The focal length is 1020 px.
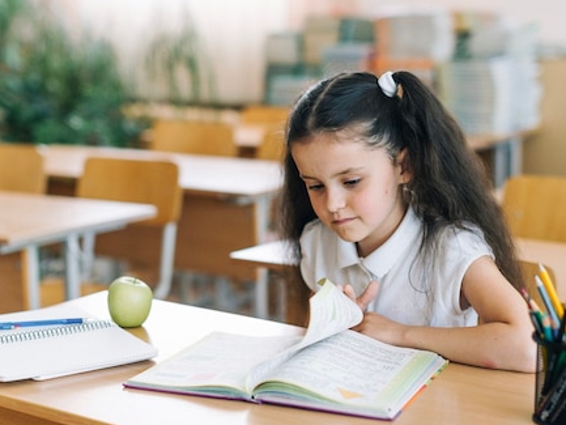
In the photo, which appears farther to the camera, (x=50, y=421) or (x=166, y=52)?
(x=166, y=52)

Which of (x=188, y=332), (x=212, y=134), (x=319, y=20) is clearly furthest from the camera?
(x=319, y=20)

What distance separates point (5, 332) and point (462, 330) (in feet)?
2.20

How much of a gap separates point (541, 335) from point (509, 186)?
1.52 meters

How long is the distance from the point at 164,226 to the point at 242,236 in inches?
11.1

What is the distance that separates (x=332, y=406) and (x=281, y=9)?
433 centimetres

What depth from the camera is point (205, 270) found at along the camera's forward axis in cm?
357

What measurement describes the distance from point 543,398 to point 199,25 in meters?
4.67

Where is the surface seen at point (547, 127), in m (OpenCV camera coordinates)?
(1.22, -0.39, 4.74)

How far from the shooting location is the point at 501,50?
4439mm

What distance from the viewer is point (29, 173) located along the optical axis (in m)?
3.35

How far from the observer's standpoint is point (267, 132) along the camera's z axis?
4.20 meters

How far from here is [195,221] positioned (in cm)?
354

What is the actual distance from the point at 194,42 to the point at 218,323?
372 centimetres

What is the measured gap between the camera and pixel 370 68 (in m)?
4.63

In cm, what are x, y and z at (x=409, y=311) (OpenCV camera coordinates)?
(21, 16, 167)

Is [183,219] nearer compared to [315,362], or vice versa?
[315,362]

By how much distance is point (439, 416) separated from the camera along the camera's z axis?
48.5 inches

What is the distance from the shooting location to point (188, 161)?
393cm

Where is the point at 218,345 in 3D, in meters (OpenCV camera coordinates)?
(-0.09, 0.19, 1.49)

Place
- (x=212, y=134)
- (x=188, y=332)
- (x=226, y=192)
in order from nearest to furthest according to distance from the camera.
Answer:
(x=188, y=332)
(x=226, y=192)
(x=212, y=134)

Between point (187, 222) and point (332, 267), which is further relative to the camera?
point (187, 222)

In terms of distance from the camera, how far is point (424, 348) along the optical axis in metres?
1.46
